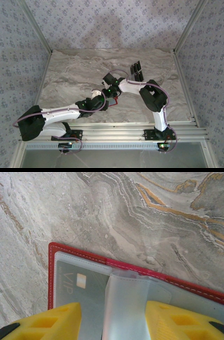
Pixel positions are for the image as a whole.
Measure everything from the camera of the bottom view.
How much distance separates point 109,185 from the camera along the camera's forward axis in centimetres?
9.2

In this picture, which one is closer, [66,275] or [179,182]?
[179,182]

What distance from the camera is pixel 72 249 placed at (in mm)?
114

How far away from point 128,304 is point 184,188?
77 mm

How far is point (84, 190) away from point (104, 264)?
5.7 centimetres

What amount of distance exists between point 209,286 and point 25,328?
0.097 metres

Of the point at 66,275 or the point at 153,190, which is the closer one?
the point at 153,190

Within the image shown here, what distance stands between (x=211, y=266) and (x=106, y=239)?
0.068 metres

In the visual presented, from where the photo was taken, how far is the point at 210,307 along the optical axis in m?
0.076

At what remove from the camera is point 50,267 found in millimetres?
130

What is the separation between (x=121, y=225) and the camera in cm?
9.4

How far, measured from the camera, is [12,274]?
17.0 cm

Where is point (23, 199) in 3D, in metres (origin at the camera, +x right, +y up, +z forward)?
(-0.087, 0.056, 0.132)

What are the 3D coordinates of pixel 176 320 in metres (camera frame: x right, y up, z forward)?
(0.034, -0.035, 0.072)

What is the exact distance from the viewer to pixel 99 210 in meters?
0.099

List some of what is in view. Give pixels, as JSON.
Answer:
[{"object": "raised clear pocket leaf", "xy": [126, 305]}]

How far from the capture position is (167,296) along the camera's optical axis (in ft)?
0.280
